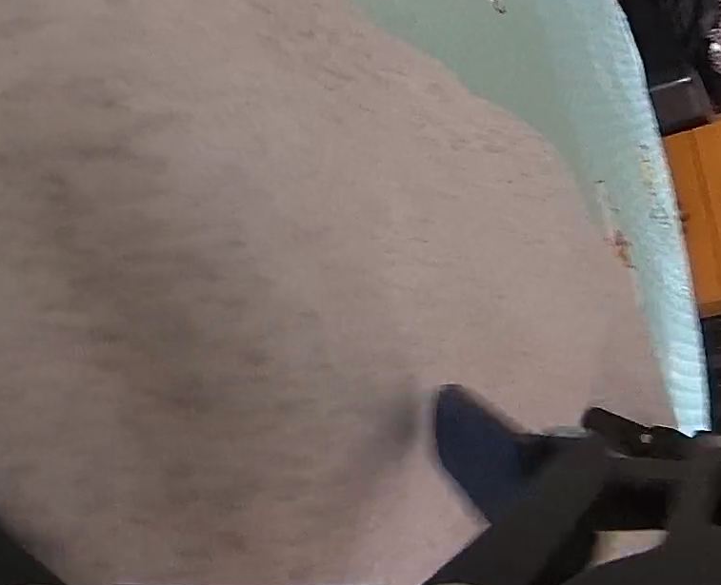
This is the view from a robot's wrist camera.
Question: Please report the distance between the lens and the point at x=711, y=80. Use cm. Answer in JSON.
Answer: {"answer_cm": 185.2}

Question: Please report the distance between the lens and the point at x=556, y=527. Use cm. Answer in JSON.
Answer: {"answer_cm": 8.0}

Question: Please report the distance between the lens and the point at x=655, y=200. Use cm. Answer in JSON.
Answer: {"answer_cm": 97.1}

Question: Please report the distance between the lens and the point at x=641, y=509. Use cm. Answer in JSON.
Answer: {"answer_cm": 9.1}

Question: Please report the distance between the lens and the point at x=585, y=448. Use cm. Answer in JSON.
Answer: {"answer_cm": 10.4}

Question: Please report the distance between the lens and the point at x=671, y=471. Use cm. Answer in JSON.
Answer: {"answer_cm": 9.3}

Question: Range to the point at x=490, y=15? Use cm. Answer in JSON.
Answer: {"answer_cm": 45.4}

